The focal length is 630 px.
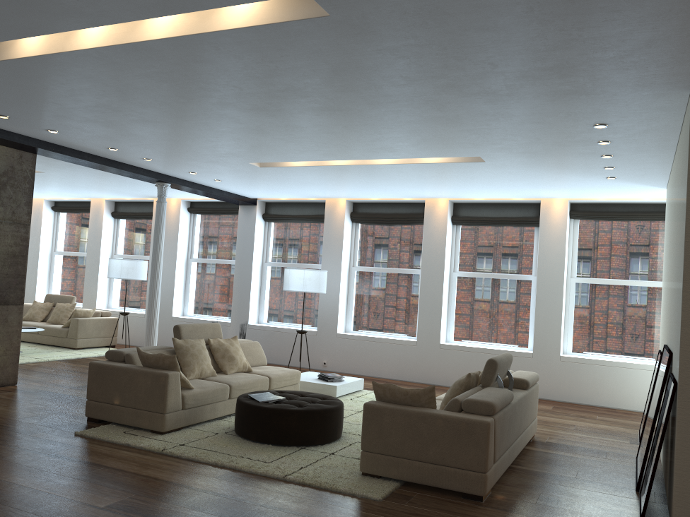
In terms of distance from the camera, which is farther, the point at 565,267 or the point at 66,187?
the point at 66,187

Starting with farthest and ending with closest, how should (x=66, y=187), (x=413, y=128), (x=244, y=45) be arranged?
(x=66, y=187) > (x=413, y=128) > (x=244, y=45)

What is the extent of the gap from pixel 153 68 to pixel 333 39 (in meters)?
1.55

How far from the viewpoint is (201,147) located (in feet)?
23.9

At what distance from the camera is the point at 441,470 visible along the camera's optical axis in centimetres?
463

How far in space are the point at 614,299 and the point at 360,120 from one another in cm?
564

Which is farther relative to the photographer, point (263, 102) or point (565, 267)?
point (565, 267)

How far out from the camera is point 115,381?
19.8 ft

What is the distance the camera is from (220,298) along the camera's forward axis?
12323 mm

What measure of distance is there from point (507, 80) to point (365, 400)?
4.99 metres

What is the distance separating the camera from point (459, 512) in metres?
4.28

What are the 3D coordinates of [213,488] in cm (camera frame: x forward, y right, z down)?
(445, -93, 164)

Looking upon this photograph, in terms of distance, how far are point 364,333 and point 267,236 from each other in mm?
2715

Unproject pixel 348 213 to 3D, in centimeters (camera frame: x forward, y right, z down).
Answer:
(1104, 6, -79)

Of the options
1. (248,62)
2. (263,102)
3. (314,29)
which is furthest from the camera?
(263,102)

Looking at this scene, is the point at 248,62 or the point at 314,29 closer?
the point at 314,29

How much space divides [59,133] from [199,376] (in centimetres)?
315

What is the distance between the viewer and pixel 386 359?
1042 cm

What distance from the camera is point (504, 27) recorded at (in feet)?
11.5

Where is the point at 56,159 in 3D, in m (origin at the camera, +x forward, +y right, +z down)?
(8.16, -3.74, -1.29)

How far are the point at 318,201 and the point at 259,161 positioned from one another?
3.52m

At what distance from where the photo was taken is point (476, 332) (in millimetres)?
10155

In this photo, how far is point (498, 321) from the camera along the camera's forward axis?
1002cm
